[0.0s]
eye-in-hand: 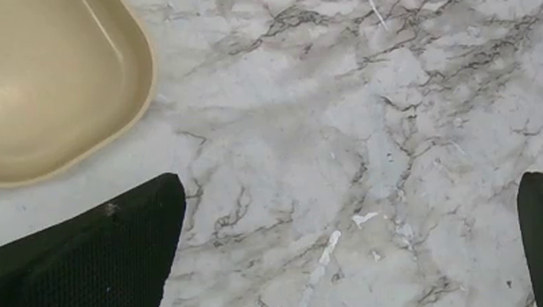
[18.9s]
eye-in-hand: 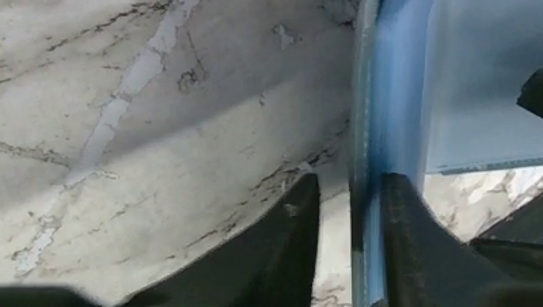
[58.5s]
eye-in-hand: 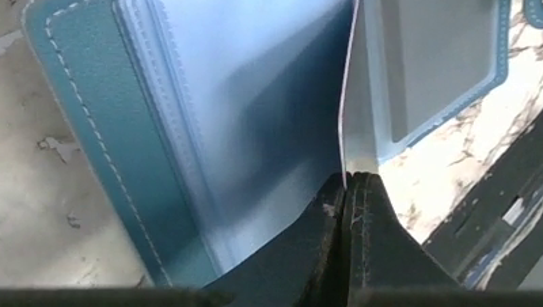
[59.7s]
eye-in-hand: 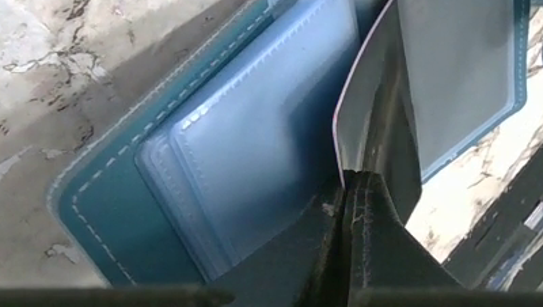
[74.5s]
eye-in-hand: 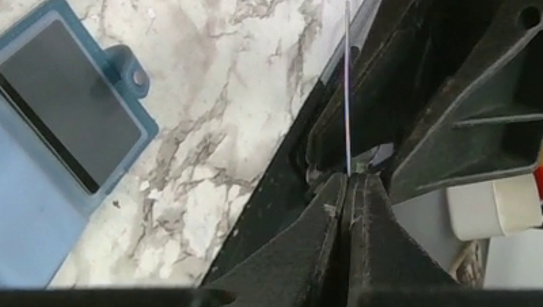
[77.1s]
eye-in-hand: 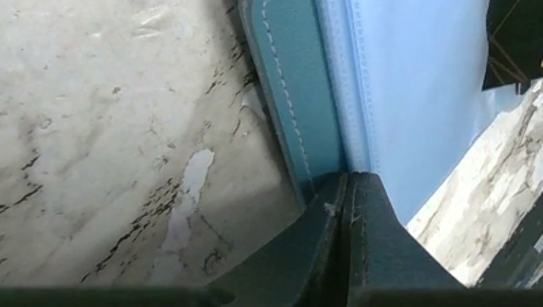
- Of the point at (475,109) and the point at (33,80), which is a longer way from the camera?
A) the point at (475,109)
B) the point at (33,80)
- A) the point at (475,109)
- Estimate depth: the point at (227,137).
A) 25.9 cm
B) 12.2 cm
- B) 12.2 cm
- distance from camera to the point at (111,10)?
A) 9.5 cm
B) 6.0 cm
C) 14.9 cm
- A) 9.5 cm
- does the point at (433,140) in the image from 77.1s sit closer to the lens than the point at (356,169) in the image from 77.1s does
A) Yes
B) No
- B) No
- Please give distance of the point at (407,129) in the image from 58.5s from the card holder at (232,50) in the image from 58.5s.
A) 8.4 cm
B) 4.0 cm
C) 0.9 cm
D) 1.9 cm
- A) 8.4 cm
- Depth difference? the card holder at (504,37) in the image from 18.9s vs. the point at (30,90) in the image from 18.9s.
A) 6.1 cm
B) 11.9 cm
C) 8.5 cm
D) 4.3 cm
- D) 4.3 cm
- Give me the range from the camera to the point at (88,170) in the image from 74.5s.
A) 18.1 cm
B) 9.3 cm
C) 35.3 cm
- C) 35.3 cm
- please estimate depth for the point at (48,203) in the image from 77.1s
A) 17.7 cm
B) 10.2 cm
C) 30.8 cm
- B) 10.2 cm
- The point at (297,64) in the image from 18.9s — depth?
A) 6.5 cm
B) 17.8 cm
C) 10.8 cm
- B) 17.8 cm
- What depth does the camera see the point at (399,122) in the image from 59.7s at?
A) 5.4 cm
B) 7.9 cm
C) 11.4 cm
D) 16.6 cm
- D) 16.6 cm
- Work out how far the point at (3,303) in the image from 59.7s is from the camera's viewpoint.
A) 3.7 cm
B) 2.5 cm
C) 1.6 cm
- A) 3.7 cm
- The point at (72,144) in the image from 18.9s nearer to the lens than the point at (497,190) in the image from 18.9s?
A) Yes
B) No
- A) Yes
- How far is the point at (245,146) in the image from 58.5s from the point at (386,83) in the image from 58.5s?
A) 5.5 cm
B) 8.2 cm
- A) 5.5 cm
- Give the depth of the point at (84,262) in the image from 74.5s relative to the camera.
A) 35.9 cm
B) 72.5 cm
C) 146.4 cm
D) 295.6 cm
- A) 35.9 cm
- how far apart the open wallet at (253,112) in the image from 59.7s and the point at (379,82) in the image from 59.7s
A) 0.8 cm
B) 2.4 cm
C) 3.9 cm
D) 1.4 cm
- C) 3.9 cm
